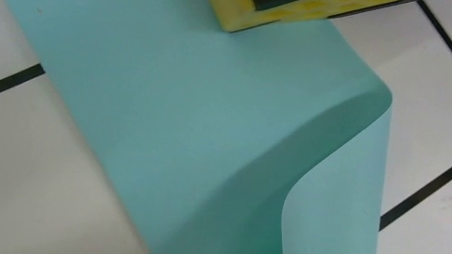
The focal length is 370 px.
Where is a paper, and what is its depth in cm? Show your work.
Location: (203, 120)
Edge pixels: (108, 177), (347, 46)
Size in pixels = √((347 - 108)² + (177 - 46)²) = 273 px
Real size ≈ 9.5 cm
Depth = focal length × real size / size in pixels = 370 × 9.5 / 273 = 12.9 cm
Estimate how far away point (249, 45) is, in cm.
13.1
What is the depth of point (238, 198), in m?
0.12
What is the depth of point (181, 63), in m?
0.12
